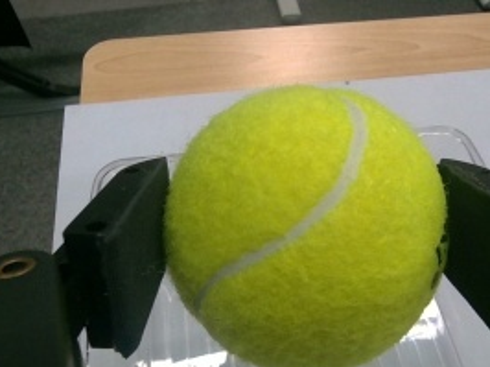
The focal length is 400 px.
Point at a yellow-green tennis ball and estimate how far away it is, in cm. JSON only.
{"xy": [306, 211], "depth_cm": 7.8}
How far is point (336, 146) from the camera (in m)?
0.080
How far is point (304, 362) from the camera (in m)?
0.088
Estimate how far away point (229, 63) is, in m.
0.342
